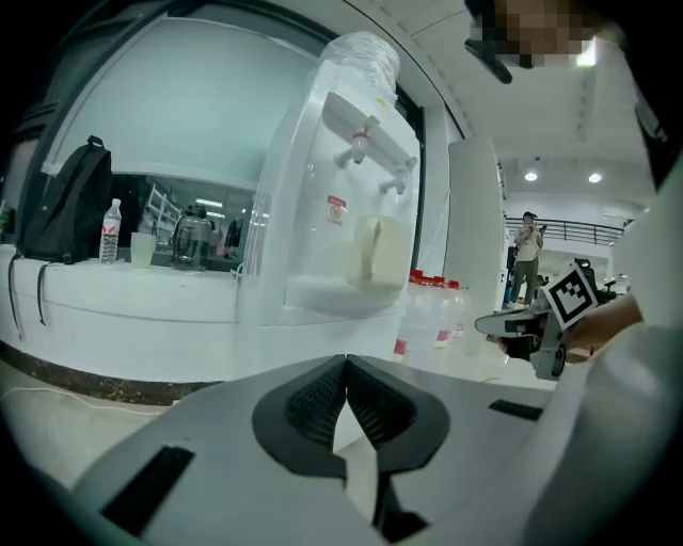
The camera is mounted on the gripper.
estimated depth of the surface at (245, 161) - 62.5 cm
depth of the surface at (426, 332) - 55.0 cm
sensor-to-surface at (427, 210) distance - 133.5 cm
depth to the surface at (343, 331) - 23.5 cm
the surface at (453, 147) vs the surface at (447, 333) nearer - The surface at (447, 333)
